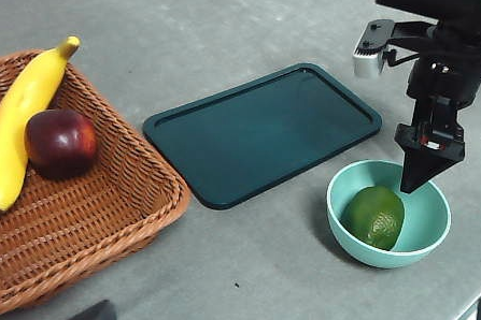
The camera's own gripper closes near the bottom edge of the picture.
How far left/right must the TCP travel to sit in line with the bowl at pixel (x=436, y=231)? Report lengths in millimetres. Use a full sentence.
Answer: The left/right displacement of the bowl at pixel (x=436, y=231) relative to the tool tip is 134 mm right.
